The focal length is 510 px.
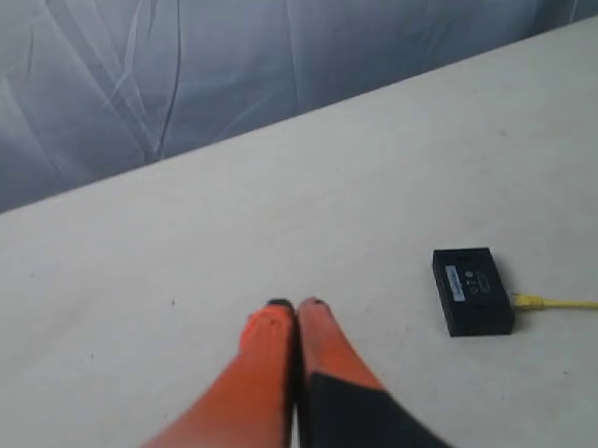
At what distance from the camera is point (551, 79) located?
0.775m

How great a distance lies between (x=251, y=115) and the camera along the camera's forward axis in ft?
2.846

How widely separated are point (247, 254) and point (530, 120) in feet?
1.423

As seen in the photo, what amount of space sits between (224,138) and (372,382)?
2.690 feet

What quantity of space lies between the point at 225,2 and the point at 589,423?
0.657 meters

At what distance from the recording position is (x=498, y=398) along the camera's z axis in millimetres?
429

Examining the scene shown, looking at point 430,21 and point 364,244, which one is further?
point 430,21

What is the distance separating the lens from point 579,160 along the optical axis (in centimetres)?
63.6

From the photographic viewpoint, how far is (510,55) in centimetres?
84.0

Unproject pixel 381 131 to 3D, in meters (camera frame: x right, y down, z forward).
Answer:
(0.114, -0.130, 0.712)

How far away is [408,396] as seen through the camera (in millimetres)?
436

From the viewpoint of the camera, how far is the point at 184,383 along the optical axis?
461mm

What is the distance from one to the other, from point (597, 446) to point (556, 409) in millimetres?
35

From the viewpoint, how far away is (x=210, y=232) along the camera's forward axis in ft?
1.943

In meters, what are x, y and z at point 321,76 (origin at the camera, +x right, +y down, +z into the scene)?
(0.039, -0.253, 0.873)

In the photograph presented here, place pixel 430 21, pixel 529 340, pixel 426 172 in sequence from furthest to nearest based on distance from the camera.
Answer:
pixel 430 21
pixel 426 172
pixel 529 340

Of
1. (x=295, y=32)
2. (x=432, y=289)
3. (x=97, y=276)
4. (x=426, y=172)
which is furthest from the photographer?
(x=295, y=32)

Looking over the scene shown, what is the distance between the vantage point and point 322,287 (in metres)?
0.525

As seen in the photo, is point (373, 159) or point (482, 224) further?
point (373, 159)

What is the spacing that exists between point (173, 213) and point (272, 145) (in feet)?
0.565

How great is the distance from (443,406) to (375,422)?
0.391 metres

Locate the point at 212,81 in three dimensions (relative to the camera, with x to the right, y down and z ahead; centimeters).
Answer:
(-13.6, -22.4, 79.9)

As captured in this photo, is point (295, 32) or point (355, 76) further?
point (355, 76)
